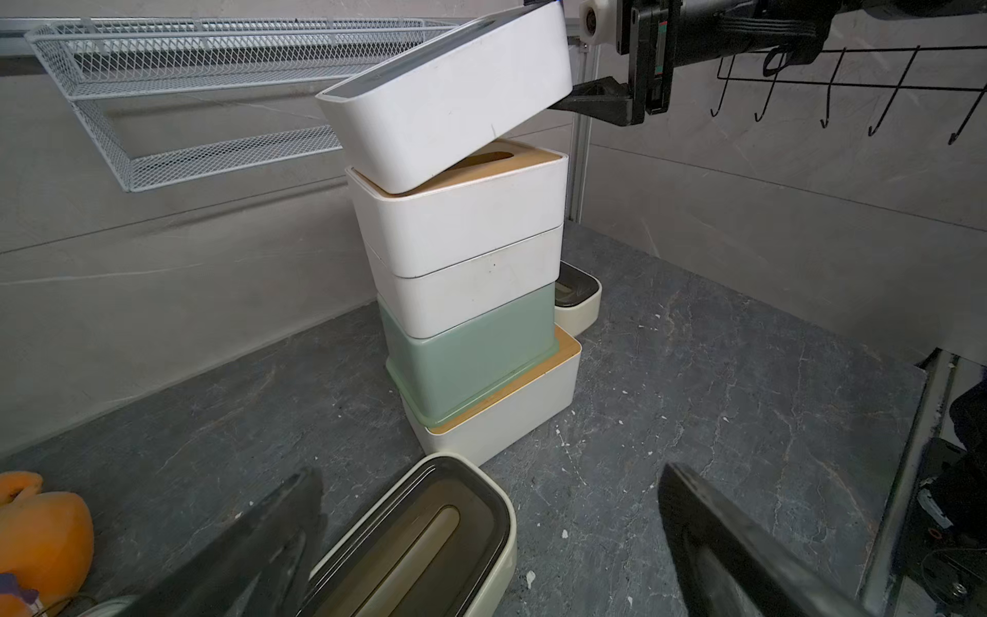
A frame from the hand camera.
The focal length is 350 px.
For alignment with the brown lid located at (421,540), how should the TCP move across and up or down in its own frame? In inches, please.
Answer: left by 2.4 inches; down by 8.7 inches
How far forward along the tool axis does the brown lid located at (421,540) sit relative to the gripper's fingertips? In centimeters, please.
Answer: 11.4 centimeters
